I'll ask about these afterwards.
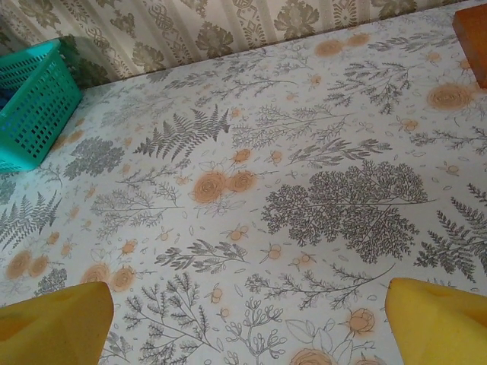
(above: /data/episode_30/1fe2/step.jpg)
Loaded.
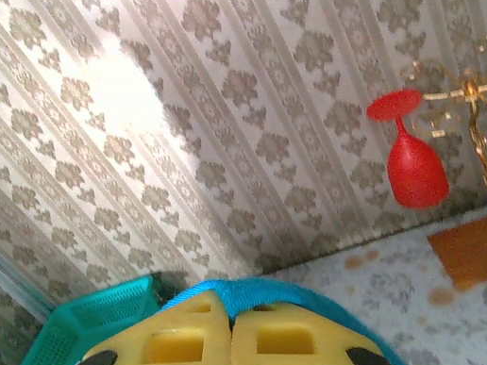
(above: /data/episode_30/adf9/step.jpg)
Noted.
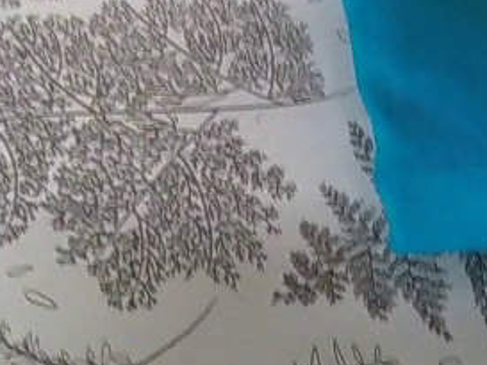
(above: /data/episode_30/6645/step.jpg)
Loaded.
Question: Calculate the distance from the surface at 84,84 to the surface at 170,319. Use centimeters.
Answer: 7.6 centimetres

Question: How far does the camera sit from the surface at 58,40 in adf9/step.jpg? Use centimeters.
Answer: 62.3 centimetres

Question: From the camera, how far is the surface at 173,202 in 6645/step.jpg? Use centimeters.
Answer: 18.1 centimetres

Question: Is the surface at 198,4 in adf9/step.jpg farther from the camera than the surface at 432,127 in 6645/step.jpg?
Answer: yes

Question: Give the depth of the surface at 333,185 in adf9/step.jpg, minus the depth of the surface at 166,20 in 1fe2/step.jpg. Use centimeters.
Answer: 26.6 centimetres

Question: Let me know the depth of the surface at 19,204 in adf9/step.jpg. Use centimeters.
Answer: 83.8 centimetres

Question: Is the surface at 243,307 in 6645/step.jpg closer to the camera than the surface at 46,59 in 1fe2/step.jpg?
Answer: yes

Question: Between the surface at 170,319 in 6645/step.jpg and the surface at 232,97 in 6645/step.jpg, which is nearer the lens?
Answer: the surface at 170,319 in 6645/step.jpg

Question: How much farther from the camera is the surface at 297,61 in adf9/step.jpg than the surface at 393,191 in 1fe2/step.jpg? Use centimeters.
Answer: 34.3 centimetres

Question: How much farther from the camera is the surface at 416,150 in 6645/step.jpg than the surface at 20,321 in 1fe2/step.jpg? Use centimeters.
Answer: 8.3 centimetres

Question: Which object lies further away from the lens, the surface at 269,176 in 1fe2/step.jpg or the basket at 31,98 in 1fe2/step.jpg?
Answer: the basket at 31,98 in 1fe2/step.jpg

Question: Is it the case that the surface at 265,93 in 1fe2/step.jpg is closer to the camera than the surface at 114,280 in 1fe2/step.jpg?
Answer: no

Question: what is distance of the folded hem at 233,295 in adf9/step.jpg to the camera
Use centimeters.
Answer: 8.4 centimetres

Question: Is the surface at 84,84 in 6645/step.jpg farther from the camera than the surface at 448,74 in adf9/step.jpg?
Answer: no

